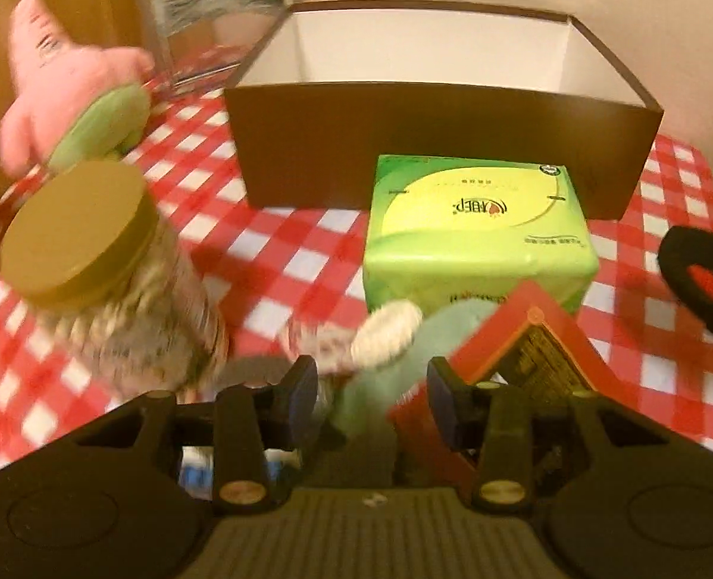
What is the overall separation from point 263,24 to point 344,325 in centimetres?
46.4

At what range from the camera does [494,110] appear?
11.16 inches

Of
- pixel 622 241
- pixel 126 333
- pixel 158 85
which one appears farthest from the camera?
pixel 158 85

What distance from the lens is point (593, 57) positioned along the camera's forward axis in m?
0.37

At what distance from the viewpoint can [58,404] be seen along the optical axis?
0.863ft

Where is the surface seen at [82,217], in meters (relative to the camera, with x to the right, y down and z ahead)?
(-0.134, -0.033, 0.185)

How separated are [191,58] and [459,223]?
47.5cm

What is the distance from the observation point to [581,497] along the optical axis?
0.05m

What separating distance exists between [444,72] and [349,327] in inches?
14.50

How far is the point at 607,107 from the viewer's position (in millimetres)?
266

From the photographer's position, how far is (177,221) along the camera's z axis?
1.245 ft

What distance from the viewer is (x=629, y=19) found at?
37.2 centimetres

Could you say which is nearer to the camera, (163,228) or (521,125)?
(163,228)

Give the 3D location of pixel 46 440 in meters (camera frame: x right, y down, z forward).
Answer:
(-0.219, 0.110, 0.245)

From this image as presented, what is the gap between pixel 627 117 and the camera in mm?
268

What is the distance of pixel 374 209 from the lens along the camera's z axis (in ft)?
0.83

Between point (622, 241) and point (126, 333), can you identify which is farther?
point (622, 241)

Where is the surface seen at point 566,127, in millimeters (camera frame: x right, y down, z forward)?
(155, -118, 285)

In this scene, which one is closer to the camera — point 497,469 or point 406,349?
point 497,469

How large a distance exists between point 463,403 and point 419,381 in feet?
0.36

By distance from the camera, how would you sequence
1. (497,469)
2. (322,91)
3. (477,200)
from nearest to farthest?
(497,469), (477,200), (322,91)

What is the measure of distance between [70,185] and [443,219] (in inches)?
8.23

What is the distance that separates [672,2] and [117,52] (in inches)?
25.76
